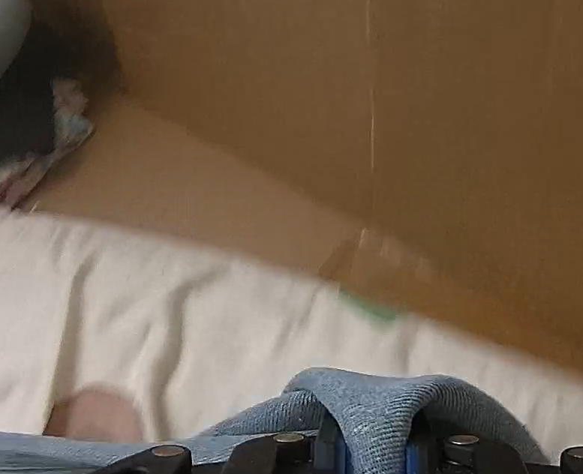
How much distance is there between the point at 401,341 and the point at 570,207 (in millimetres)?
113

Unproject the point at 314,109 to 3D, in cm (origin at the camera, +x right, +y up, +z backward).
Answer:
(1.3, 7.6, -32.9)

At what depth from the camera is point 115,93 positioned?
1.700 feet

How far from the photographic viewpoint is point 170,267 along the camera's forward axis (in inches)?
13.16

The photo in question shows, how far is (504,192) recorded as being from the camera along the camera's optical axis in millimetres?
253

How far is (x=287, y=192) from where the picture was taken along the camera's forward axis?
394 mm

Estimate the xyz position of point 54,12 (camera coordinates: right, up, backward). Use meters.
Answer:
(-0.238, 0.221, -0.482)

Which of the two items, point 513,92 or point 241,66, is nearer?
point 513,92

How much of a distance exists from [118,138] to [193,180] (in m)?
0.105

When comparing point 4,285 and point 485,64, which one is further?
point 4,285

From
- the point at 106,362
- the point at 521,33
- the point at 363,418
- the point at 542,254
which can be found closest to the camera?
the point at 363,418

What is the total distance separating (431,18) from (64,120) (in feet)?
1.178

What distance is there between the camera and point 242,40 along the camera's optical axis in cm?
33.7

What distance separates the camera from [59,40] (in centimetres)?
50.4

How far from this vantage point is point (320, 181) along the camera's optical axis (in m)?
0.369

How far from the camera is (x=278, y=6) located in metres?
0.295

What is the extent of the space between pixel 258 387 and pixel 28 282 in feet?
0.590

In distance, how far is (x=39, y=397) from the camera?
28.8cm

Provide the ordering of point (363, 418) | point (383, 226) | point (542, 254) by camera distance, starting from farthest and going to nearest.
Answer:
point (383, 226)
point (542, 254)
point (363, 418)

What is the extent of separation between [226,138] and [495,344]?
25.2 cm

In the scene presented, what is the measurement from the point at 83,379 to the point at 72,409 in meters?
0.019

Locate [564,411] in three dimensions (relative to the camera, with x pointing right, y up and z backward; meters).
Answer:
(0.133, -0.085, -0.241)
